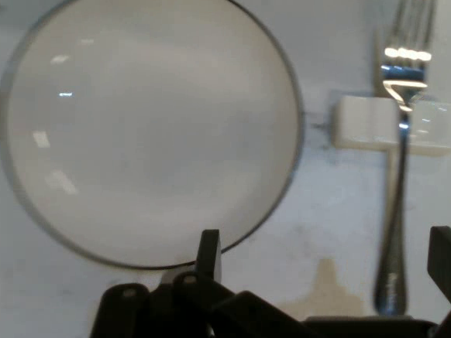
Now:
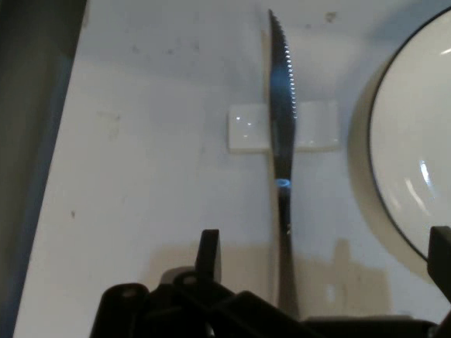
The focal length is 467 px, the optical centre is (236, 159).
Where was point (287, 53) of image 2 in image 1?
out of view
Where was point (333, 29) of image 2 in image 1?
[1, 21]
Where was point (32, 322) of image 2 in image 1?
out of view
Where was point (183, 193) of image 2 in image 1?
out of view
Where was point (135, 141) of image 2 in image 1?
out of view
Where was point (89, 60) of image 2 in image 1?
out of view
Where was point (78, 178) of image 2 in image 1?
out of view
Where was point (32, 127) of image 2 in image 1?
out of view
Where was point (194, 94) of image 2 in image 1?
out of view
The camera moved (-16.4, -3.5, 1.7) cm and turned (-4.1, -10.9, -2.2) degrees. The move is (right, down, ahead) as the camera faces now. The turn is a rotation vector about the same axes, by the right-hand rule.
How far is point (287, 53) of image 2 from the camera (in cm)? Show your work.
Match in image 1: out of view, so can't triangulate
Depth ~ 33.1 cm
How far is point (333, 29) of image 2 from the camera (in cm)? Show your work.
Match in image 1: (1, 21)
Lens distortion: small
Corrected for the turn = (1, 21) rotated by (4.1, 10.9, 2.2) degrees = (105, -12)
Shift in x = 105 - 333 = -228 px
Pixels from centre = 105 - 236 = -131 px
Depth = (focal length * move right - pixels from centre * move ahead) / shift = (467 * (-16.4) - (-131) * 1.7) / (-228) = (-7658.8 - (-222.7)) / (-228) = -7436.1 / (-228) = 32.6 cm
